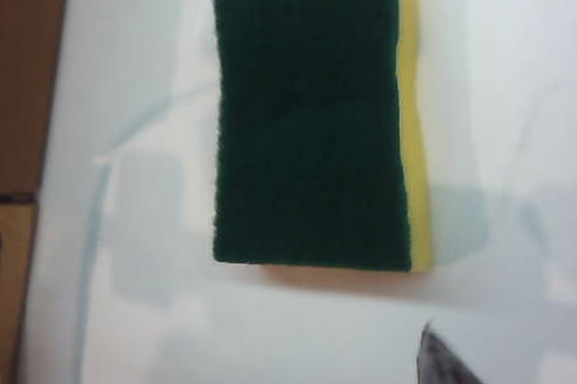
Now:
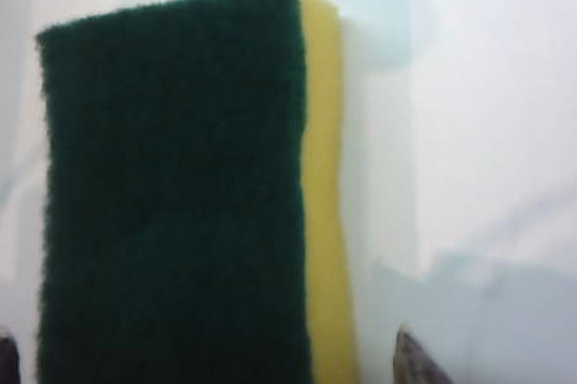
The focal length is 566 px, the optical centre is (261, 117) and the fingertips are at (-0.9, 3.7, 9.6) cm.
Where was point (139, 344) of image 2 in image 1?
[285, 185]
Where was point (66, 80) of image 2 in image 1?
[232, 22]
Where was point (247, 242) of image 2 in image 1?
[360, 114]
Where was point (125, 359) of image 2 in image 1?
[276, 195]
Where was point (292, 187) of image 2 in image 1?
[391, 76]
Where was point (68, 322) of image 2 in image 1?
[235, 174]
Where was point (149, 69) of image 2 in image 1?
[291, 11]
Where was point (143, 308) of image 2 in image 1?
[287, 163]
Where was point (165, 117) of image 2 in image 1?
[302, 41]
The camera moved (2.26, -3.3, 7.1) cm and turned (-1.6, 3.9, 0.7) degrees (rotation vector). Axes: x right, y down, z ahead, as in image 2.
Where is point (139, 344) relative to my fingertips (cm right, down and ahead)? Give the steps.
In image 1: (285, 185)
Lens distortion: small
Without the rotation = (285, 185) rotated by (1.6, -3.9, -0.7) degrees = (247, 169)
Parallax in y = 169 - 344 = -175 px
Pixels from centre = 169 - 117 = 52 px
Depth = (focal length × move down - pixels from centre × move ahead) / parallax = (566 × (-3.3) - 52 × 7.1) / (-175) = (-1867.8 - 369.2) / (-175) = -2237 / (-175) = 12.8 cm
Right of the camera = (x - centre x) × depth / focal length = (139 - 261) × 12.8 / 566 = -2.8 cm
Down from the camera = (y - centre y) × depth / focal length = (344 - 117) × 12.8 / 566 = 5.1 cm
Offset = (right, down, depth) - fingertips = (-2.8, 5.1, 12.8) - (-0.9, 3.7, 9.6) = (-1.9, 1.4, 3.2) cm
Between the fingers? no
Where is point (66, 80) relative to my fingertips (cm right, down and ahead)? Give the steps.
In image 1: (232, 22)
Lens distortion: small
Without the rotation = (232, 22) rotated by (1.6, -3.9, -0.7) degrees = (192, 6)
Parallax in x = 192 - 66 = 126 px
Pixels from centre = 192 - 261 = -69 px
Depth = (focal length × move right - pixels from centre × move ahead) / parallax = (566 × 2.26 - (-69) × 7.1) / 126 = (1279.16 - (-489.9)) / 126 = 1769.06 / 126 = 14.0 cm
Right of the camera = (x - centre x) × depth / focal length = (66 - 261) × 14.0 / 566 = -4.8 cm
Down from the camera = (y - centre y) × depth / focal length = (80 - 117) × 14.0 / 566 = -0.9 cm
Offset = (right, down, depth) - fingertips = (-4.8, -0.9, 14.0) - (-0.9, 3.7, 9.6) = (-3.9, -4.6, 4.4) cm
Between the fingers? no
